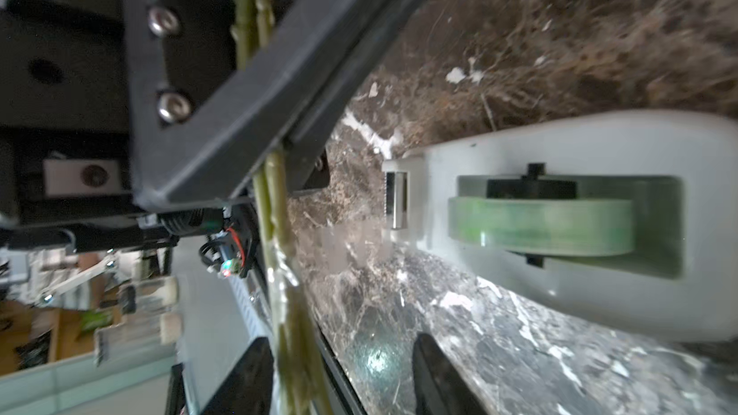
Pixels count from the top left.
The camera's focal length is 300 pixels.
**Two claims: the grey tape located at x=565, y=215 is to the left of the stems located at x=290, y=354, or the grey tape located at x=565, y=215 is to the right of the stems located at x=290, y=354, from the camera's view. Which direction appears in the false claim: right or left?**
left

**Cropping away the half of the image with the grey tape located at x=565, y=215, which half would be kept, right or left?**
left

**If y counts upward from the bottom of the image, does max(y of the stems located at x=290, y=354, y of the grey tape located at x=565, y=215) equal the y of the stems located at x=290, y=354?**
no

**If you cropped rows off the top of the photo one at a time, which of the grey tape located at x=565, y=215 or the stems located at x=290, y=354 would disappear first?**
the grey tape

